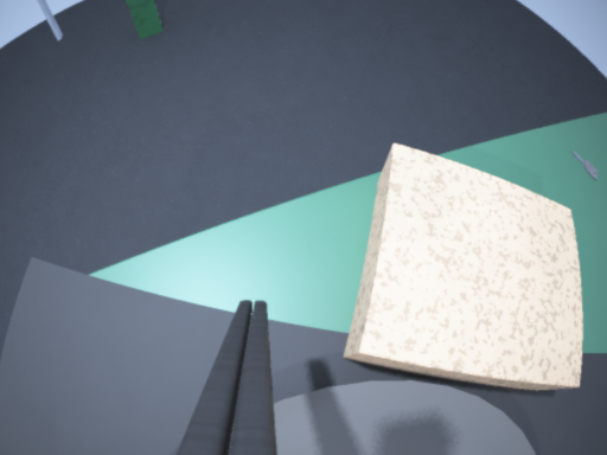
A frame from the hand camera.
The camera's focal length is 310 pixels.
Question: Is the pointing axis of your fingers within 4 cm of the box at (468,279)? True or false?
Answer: False.

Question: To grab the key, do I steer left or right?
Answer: For the key, it's right.

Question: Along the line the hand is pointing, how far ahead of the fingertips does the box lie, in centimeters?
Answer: 4 cm or so.

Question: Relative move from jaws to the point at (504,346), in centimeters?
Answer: The point at (504,346) is 12 cm to the right, 4 cm down and 1 cm forward.

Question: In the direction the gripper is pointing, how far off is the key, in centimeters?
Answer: Looks like 16 cm.

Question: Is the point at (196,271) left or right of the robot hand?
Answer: Left, that's it.

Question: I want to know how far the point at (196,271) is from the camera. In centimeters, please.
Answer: About 19 cm from the camera.

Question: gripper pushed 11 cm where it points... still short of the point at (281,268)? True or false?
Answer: False.

